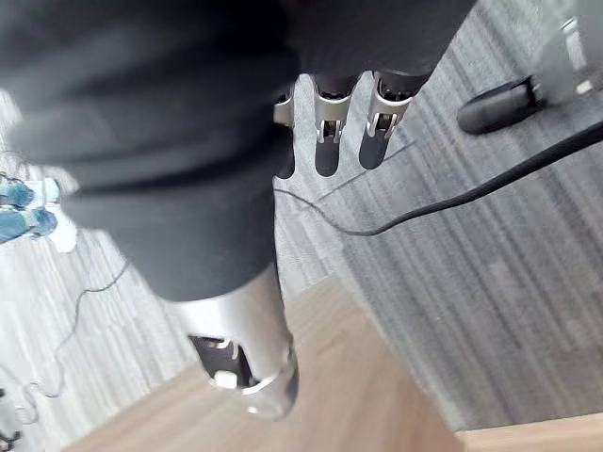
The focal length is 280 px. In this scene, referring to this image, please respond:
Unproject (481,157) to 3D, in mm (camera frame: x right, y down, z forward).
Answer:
(352, -145, 529)

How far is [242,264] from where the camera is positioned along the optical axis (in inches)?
2.60

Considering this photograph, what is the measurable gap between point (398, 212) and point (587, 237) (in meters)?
0.307

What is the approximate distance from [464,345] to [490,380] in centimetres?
8.2

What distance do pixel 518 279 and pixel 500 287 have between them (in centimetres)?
3.3

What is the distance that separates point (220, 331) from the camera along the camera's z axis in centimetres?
7.4

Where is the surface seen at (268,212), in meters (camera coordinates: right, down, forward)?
(-0.005, -0.005, 0.064)

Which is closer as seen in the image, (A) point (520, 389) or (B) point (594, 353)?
(B) point (594, 353)

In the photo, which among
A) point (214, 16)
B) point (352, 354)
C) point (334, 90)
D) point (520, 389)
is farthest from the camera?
point (520, 389)

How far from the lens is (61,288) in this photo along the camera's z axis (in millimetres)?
1315

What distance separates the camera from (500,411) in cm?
56.6

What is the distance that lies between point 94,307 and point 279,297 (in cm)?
141.8

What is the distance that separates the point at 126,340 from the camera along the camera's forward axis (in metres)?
1.130

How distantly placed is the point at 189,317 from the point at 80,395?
5.979 feet

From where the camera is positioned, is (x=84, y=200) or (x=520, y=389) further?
(x=520, y=389)

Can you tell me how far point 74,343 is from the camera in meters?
1.334

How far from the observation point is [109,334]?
1.182m

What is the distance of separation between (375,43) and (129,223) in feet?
0.212

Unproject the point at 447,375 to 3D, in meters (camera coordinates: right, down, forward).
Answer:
(0.328, 0.294, 0.604)

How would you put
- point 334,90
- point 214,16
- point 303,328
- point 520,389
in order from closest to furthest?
point 214,16 → point 334,90 → point 303,328 → point 520,389

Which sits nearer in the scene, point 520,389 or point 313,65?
point 313,65

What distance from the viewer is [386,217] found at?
2.039 ft

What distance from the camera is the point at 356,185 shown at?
0.642m
